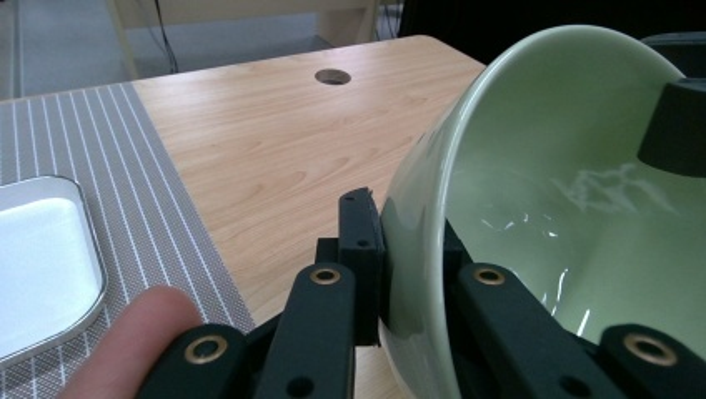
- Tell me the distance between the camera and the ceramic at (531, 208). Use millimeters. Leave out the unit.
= 166
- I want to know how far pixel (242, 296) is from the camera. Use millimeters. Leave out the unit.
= 245
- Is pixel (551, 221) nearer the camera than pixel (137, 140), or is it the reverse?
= pixel (551, 221)
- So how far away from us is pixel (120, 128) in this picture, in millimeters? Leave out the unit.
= 364
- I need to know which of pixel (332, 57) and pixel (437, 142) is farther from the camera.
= pixel (332, 57)
